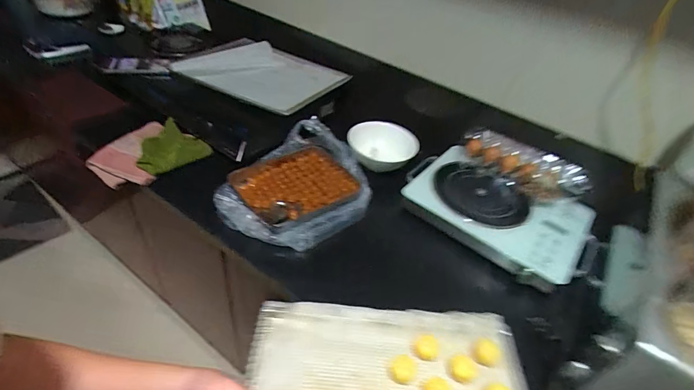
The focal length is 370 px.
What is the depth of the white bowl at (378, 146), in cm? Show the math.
Edges: (348, 144), (420, 144)
Actual span: about 19.2 cm
Span in pixels = 420 - 348 = 72 px
Depth = focal length * actual span / span in pixels = 370 * 19.2 / 72 = 98.7 cm
